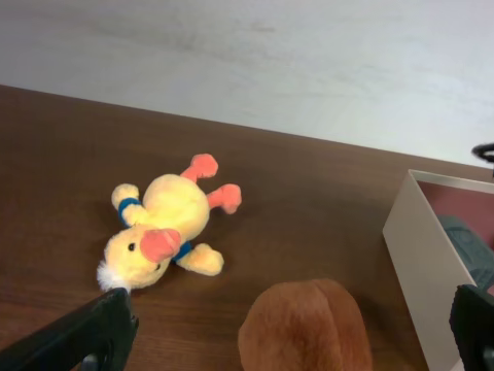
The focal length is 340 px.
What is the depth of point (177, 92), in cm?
58.4
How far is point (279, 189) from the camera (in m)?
0.459
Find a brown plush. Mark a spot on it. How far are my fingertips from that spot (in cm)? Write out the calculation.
Where the fingertips would meet: at (293, 304), depth ≈ 9.5 cm
Brown plush: at (303, 333), depth ≈ 18.8 cm
Ahead = object depth − fingertip depth = 18.8 − 9.5 = 9.3 cm
Right of the fingertips ≈ 0.5 cm
Down from the fingertips ≈ 4.9 cm
Total distance = √(ahead² + right² + down²) = √(9.3² + 0.5² + 4.9²) = 10.5 cm
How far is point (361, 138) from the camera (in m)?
0.639
